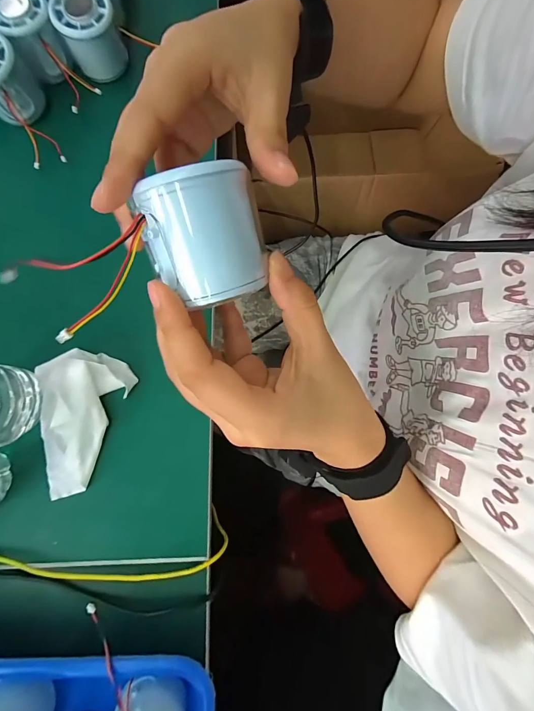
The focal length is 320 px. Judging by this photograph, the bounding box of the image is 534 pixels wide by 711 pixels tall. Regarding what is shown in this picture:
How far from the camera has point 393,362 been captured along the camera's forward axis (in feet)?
1.07

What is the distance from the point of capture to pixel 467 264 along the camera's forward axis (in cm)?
22.8

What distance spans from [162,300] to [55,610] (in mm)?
292

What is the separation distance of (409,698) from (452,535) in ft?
0.95

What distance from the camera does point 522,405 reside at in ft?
0.66

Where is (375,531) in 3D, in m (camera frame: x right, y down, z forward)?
(0.084, 0.133, 0.280)

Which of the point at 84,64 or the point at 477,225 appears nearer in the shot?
the point at 477,225

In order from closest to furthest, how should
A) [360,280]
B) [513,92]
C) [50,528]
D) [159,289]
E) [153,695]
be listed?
[159,289], [513,92], [153,695], [50,528], [360,280]

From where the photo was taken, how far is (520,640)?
0.21 m

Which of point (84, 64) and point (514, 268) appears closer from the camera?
point (514, 268)

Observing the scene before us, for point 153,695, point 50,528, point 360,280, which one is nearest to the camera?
point 153,695

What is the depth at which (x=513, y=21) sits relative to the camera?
7.01 inches

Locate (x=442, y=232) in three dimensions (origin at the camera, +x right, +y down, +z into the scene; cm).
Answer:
(14.4, -10.4, 25.7)

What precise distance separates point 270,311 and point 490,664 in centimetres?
33.3

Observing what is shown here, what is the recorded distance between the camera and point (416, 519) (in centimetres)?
27.7

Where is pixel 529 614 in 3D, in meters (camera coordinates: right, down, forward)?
(0.142, 0.137, 0.203)

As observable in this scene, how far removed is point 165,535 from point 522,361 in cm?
29.6

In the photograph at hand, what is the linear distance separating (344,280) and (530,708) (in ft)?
1.17

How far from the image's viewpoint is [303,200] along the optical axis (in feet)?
1.41

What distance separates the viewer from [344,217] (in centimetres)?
45.6

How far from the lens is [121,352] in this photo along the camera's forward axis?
29.7cm

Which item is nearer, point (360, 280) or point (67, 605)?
point (67, 605)

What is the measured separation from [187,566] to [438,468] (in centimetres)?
21.0
